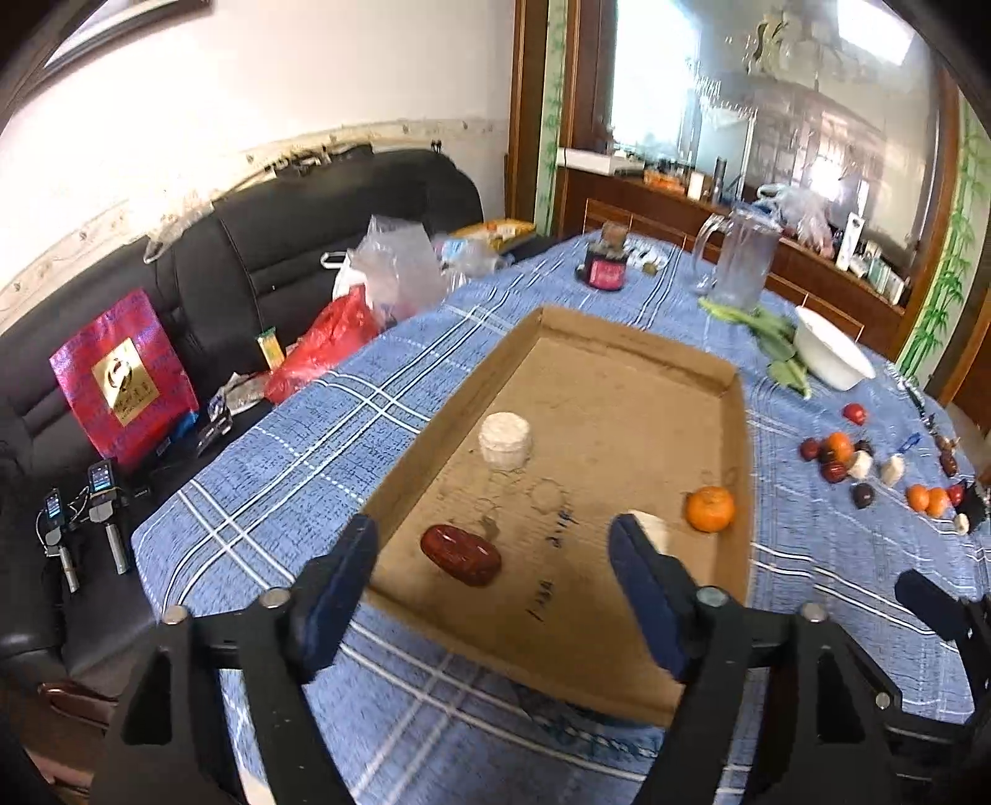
Sanity check: how long is the red date @ (462, 555) really? 45 mm
Distance from the red date @ (462, 555) to the cardboard tray @ (638, 420)? 188 mm
For this image, determine the depth of the cardboard tray @ (638, 420). 297 mm
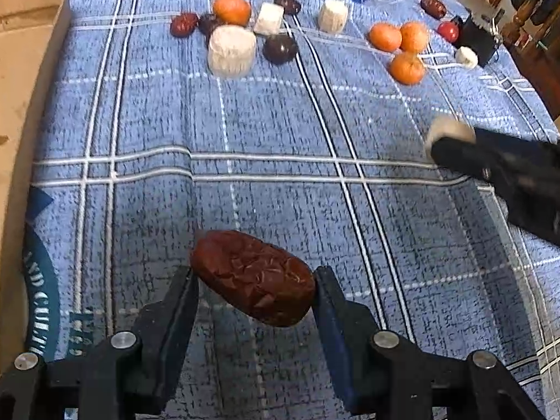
Sanity check: how long is the wrinkled red date @ (263, 281) really? 44 mm
For this image, determine the depth of the wrinkled red date @ (263, 281). 105 mm
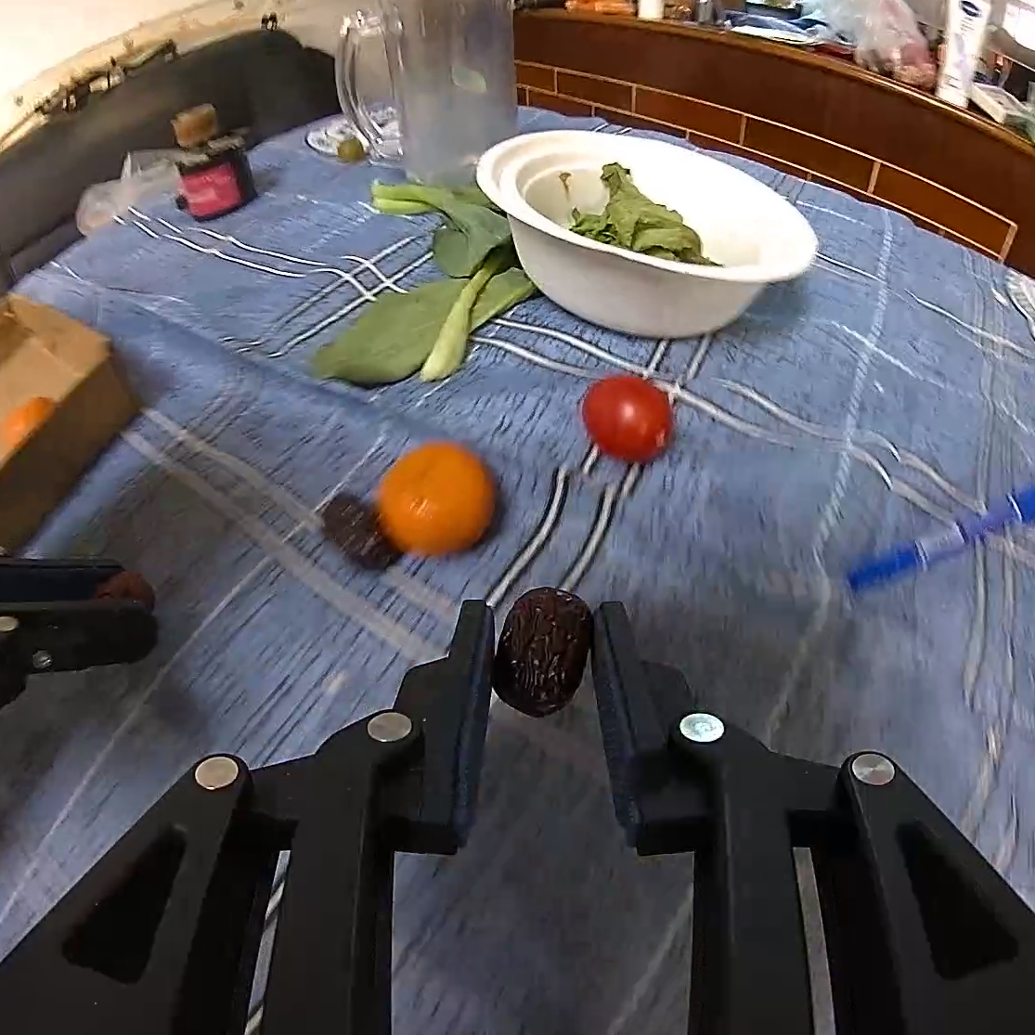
For this image, determine the depth of the tomato @ (628, 417). 184 mm
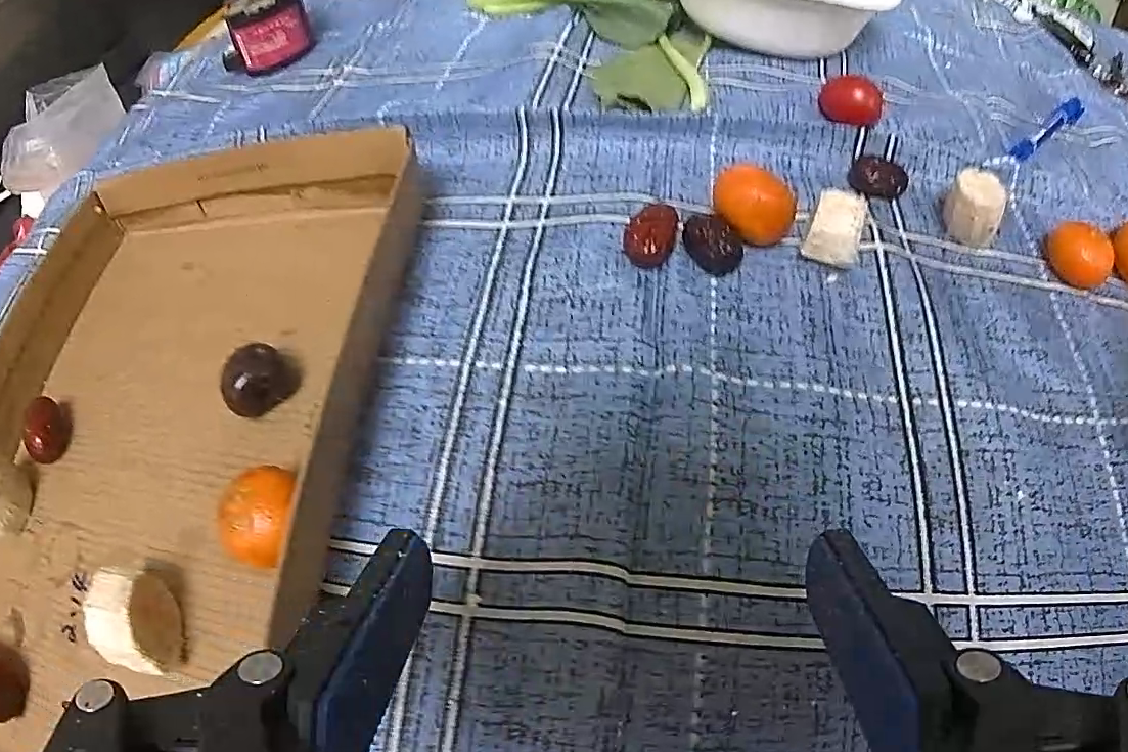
For this image, determine the depth of the cardboard box @ (284, 246). 253 mm
